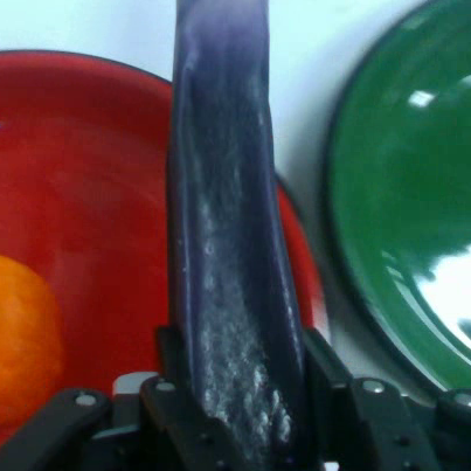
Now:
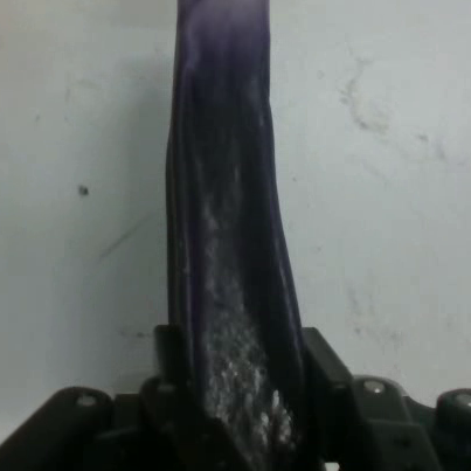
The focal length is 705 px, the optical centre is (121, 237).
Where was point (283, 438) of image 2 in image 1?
moved
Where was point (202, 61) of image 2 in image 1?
moved
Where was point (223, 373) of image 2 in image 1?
moved
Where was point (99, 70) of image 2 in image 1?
out of view
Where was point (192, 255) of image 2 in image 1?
moved
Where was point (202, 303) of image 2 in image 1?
moved
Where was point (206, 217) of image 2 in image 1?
moved
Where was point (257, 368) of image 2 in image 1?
moved
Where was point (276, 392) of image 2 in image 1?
moved
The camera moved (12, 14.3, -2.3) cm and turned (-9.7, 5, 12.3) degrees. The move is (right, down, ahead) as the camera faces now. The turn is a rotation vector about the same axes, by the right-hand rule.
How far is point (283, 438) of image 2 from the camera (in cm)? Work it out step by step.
Match in image 1: it moved, so can't triangulate
Depth by eye ≈ 15.5 cm
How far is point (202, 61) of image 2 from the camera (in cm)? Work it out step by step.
Match in image 1: it moved, so can't triangulate
Depth by eye ≈ 19.7 cm
